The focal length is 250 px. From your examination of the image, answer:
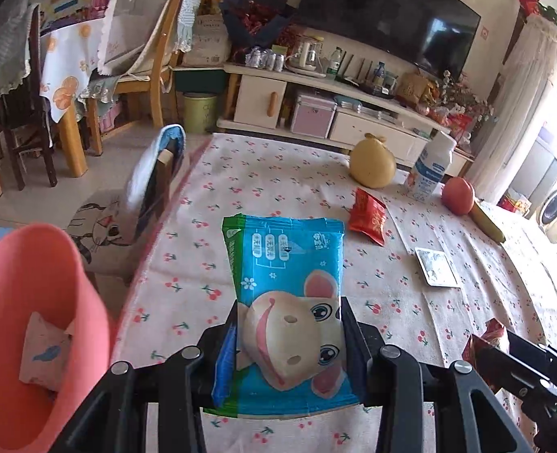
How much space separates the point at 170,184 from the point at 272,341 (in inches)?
16.24

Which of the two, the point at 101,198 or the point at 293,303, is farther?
the point at 101,198

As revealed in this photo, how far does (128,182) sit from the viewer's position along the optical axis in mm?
293

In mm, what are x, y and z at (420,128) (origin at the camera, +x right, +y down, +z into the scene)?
(923, -661, 1358)

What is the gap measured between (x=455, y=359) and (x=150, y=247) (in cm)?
34.7

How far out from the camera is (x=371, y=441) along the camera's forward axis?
13.0 centimetres

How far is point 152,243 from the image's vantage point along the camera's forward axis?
0.234m

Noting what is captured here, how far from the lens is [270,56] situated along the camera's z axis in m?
1.073

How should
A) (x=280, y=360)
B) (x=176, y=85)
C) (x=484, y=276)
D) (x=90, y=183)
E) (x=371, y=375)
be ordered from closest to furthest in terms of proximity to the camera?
1. (x=371, y=375)
2. (x=280, y=360)
3. (x=484, y=276)
4. (x=90, y=183)
5. (x=176, y=85)

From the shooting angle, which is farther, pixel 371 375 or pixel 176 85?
pixel 176 85

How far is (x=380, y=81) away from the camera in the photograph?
4.389 ft

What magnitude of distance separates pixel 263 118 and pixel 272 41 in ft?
1.591

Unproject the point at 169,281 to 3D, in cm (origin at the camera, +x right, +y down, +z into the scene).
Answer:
(-10.0, 4.9, 20.7)

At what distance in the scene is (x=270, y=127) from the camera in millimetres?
1341

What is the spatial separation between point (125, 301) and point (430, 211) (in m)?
0.474

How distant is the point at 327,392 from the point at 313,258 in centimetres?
6.0

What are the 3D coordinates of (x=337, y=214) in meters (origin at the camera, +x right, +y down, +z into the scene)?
(0.079, -0.016, 0.325)

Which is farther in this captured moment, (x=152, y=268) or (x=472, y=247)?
(x=472, y=247)

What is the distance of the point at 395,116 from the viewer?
1.337 m

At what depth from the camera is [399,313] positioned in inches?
8.94

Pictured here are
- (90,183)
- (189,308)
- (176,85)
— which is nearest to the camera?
(189,308)

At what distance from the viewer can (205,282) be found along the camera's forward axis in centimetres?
21.6

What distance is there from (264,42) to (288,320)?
1464 millimetres
